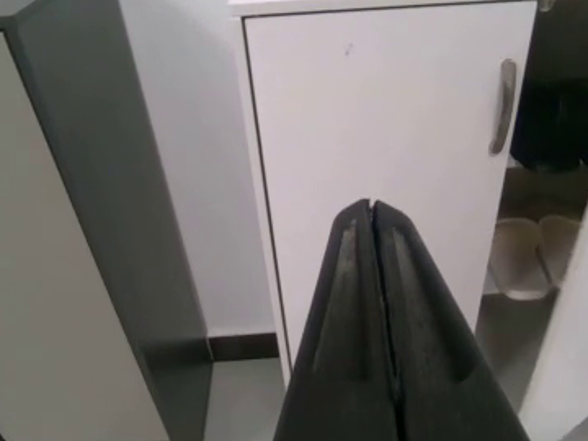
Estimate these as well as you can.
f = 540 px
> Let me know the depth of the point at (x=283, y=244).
In this image, the depth of the point at (x=283, y=244) is roughly 661 mm.
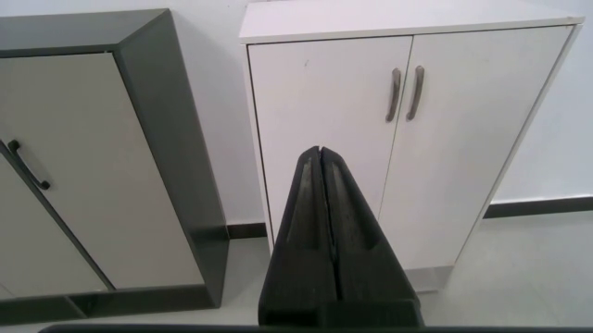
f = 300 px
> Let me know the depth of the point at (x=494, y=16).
In this image, the depth of the point at (x=494, y=16) is roughly 523 mm.
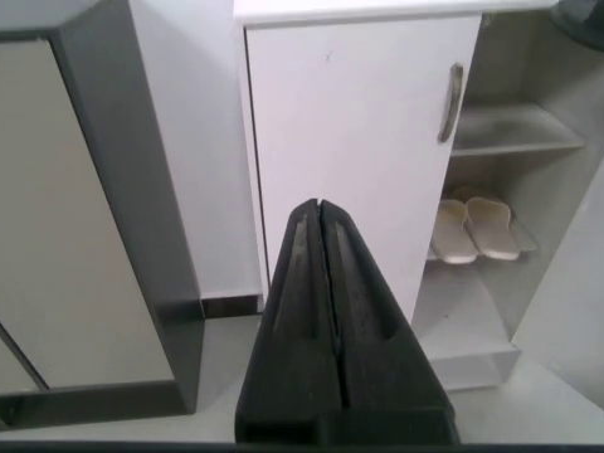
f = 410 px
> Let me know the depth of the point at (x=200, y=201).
In this image, the depth of the point at (x=200, y=201) is roughly 967 mm.
